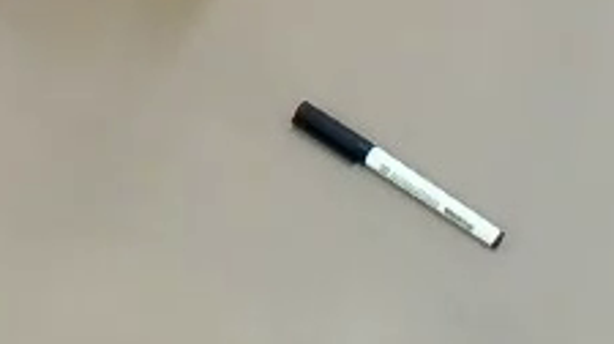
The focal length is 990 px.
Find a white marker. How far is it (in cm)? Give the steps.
Pixel: (315, 121)
Edge pixels: (296, 110), (500, 241)
Span in pixels = √((500 - 296)² + (241 - 110)²) = 242 px
Physical span ≈ 13.7 cm
Depth = focal length × physical span / span in pixels = 990 × 13.7 / 242 = 56.0 cm
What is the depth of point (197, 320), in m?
0.53
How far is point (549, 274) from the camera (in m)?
0.51
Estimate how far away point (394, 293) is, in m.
0.52
